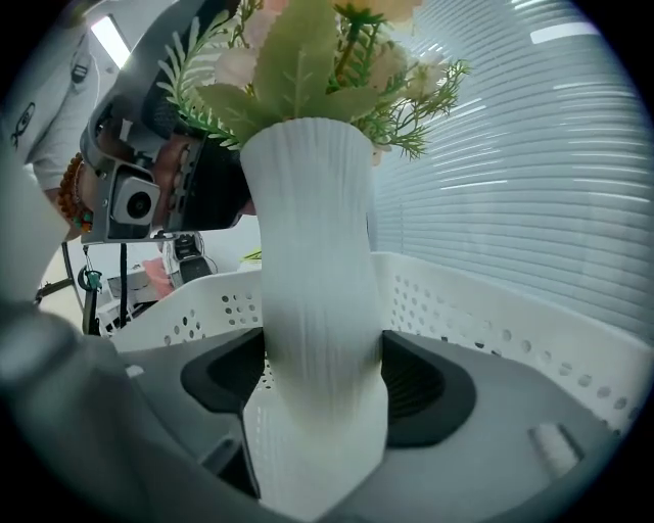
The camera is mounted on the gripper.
| farther target (the ribbed white vase seen at (x=317, y=305), the spot at pixel (x=218, y=237)) | The spot at pixel (x=218, y=237) |
| farther target (the spot at pixel (x=249, y=230), the spot at pixel (x=221, y=327)) | The spot at pixel (x=249, y=230) |
| the spot at pixel (x=207, y=279) depth value | 0.148 meters |
| more distant: the spot at pixel (x=241, y=227) or the spot at pixel (x=360, y=343) | The spot at pixel (x=241, y=227) |
| the spot at pixel (x=286, y=174) depth (from camera) | 0.073 meters |
